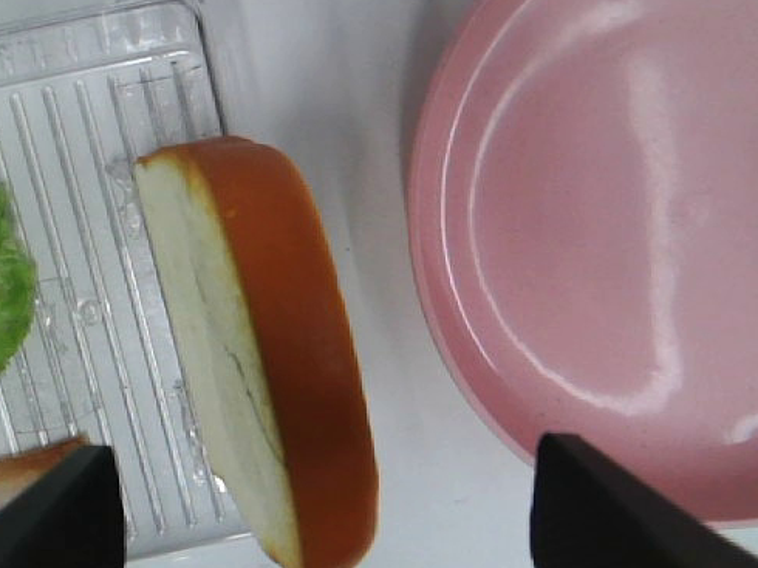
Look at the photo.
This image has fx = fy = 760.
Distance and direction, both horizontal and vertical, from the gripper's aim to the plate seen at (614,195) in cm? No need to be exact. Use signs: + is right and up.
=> 10, 1
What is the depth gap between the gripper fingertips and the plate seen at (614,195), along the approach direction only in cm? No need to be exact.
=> 16
